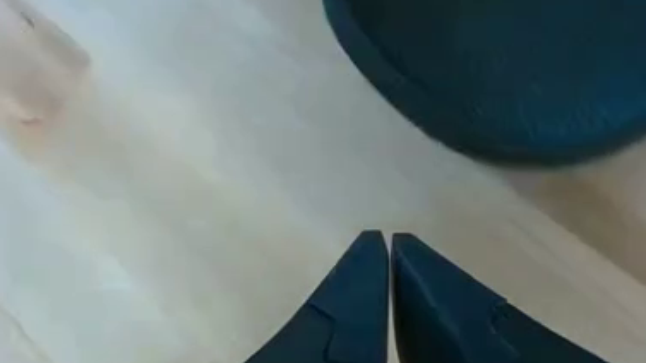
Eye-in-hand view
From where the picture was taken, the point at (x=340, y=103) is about 15 centimeters away.
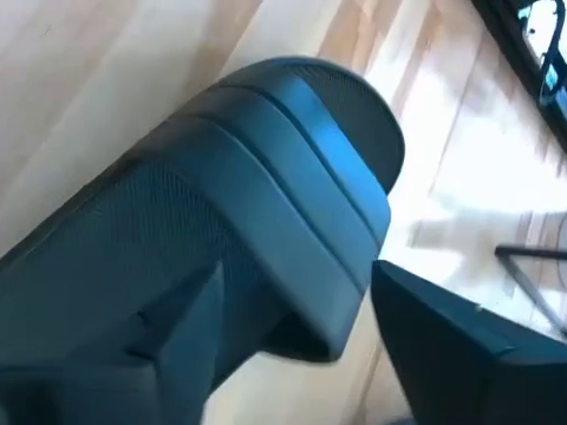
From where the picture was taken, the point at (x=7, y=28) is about 15 centimeters away.
